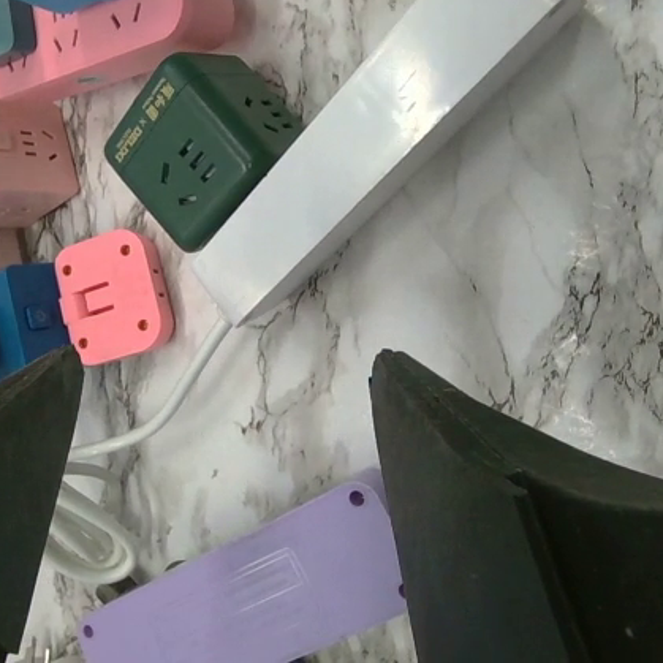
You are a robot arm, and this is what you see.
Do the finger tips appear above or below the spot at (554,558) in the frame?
above

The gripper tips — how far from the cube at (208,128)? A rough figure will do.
11 cm

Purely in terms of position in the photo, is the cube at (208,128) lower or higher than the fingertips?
higher

